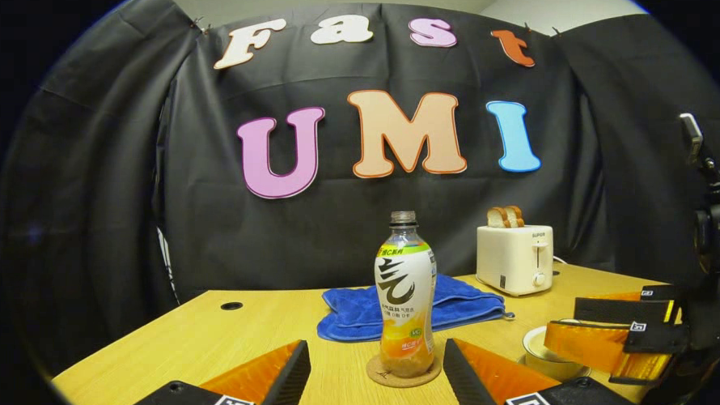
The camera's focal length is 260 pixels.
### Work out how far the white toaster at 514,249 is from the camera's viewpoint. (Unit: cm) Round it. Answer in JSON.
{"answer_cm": 50}

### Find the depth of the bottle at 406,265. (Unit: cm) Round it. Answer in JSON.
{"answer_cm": 23}

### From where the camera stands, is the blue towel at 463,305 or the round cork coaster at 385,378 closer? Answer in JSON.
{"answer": "round cork coaster"}

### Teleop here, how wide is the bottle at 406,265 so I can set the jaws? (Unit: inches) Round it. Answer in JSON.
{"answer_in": 2}

